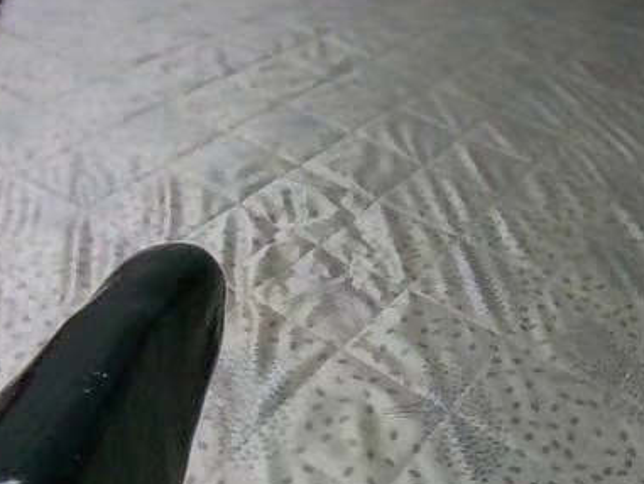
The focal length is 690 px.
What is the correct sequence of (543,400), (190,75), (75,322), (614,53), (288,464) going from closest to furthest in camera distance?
(75,322), (288,464), (543,400), (190,75), (614,53)

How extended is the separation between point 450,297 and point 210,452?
24.6cm

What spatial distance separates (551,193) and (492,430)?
0.339m

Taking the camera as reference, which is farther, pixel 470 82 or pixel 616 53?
pixel 616 53

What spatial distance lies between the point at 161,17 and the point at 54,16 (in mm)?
135

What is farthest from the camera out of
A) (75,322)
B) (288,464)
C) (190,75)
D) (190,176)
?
(190,75)

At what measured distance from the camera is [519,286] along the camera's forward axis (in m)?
0.612

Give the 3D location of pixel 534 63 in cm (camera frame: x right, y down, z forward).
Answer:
(31.9, -26.9, 100.1)

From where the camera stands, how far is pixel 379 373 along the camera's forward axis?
524mm

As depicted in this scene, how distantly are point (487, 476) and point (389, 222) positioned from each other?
0.282 m

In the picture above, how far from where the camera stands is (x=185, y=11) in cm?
101.1

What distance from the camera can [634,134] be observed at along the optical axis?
2.822 ft

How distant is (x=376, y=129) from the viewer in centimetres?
80.6

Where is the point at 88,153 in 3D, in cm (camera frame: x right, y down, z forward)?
(-23.4, -9.0, 72.1)

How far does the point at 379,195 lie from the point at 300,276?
0.496 ft

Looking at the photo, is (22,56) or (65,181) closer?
(65,181)

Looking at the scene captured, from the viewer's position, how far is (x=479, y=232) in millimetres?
670

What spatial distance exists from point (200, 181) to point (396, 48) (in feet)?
1.401

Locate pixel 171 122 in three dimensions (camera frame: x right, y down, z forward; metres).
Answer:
(-0.164, -0.131, 0.777)

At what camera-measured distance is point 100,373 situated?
70 mm

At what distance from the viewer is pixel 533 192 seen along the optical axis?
28.83 inches

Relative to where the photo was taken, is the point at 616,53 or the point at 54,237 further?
the point at 616,53

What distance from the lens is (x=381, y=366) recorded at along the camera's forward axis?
0.529m
